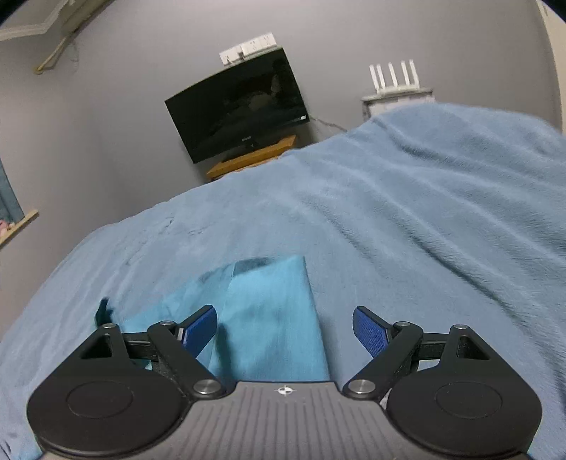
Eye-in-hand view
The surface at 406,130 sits 55.9 centimeters from the camera.
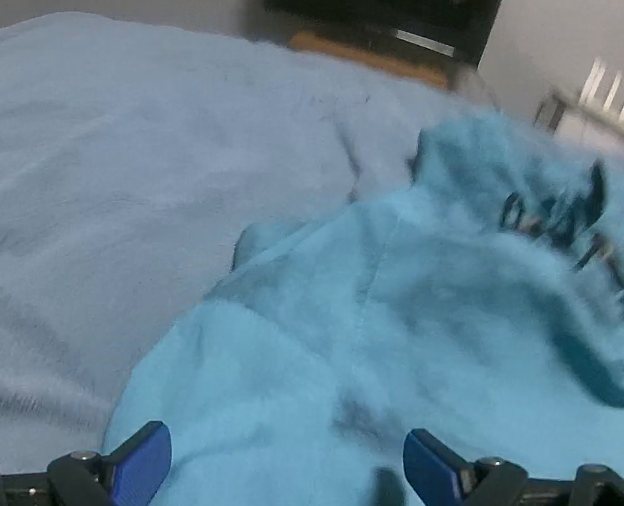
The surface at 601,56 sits 150.1 centimeters from the camera.
